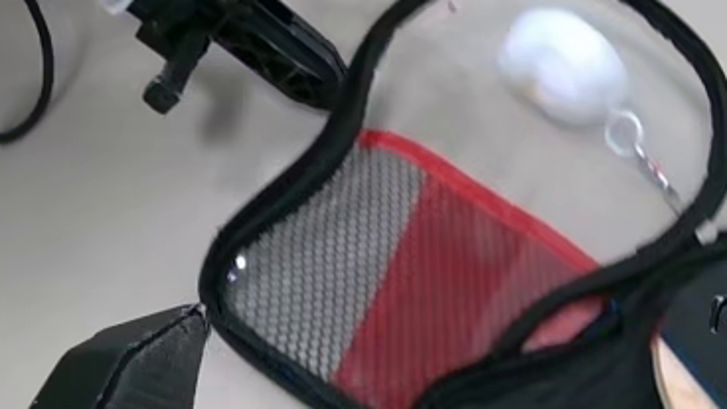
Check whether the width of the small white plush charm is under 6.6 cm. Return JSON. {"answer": true}
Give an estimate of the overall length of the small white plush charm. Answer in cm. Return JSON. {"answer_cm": 7.0}
